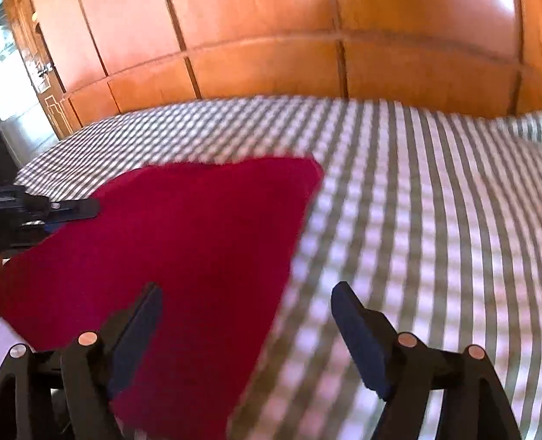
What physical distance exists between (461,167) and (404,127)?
126mm

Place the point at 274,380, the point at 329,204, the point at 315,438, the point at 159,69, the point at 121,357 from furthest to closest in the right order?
the point at 159,69 > the point at 329,204 > the point at 274,380 > the point at 315,438 > the point at 121,357

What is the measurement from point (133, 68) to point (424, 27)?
75.1cm

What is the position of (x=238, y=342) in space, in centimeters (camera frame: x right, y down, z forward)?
(-2.3, 9.6, 19.5)

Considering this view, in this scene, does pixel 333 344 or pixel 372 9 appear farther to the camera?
pixel 372 9

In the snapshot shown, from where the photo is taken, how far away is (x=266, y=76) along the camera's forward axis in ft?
1.693

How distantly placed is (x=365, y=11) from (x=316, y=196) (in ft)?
1.145

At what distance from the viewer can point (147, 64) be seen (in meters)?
0.600

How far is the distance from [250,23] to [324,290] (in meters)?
0.506

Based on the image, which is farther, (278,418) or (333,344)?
(333,344)

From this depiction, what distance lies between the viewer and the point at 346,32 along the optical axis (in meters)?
0.384

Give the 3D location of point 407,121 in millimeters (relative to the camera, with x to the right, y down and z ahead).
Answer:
(247, -173, 412)

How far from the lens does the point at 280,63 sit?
0.481m

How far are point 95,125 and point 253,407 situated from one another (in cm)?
93.5

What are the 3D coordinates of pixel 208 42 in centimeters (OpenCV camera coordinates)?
(-13.0, -40.2, 49.7)

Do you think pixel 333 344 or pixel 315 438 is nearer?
pixel 315 438

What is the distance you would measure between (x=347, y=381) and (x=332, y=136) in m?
0.352

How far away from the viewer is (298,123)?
456mm

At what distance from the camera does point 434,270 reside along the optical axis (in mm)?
225

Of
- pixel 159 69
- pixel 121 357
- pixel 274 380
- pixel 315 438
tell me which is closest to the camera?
pixel 121 357

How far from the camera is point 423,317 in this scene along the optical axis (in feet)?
0.640

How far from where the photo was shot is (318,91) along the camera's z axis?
1.632 ft

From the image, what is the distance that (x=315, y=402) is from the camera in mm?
162
